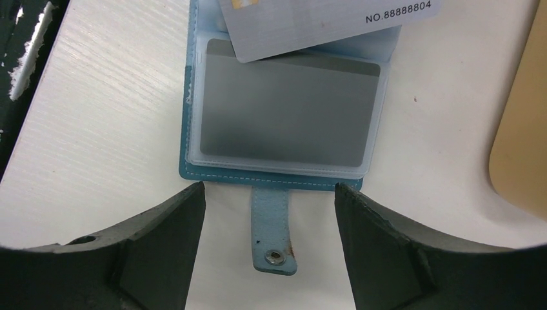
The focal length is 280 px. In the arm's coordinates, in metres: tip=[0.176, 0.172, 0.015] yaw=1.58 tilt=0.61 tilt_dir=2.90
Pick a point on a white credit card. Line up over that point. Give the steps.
White credit card: at (276, 27)
Where the gripper would land: (268, 185)
Error right in the image ≈ 0.002 m
Error up in the image ≈ 0.078 m
Image right, in the arm's axes = (cos(yaw), sin(yaw)) = (cos(1.58), sin(1.58)) = (-0.009, 1.000)
Image up, in the arm's axes = (-sin(yaw), cos(yaw)) = (-1.000, -0.009)
Move = error right * image right + error up * image up = 0.002 * (-0.009, 1.000) + 0.078 * (-1.000, -0.009) = (-0.078, 0.001) m
Target = tip + move = (0.176, 0.172) + (-0.078, 0.001) = (0.098, 0.173) m
Distance to move = sqrt((-0.078)^2 + 0.001^2) = 0.078 m
Already lined up (within 0.02 m)? 0.078 >= 0.02, so no
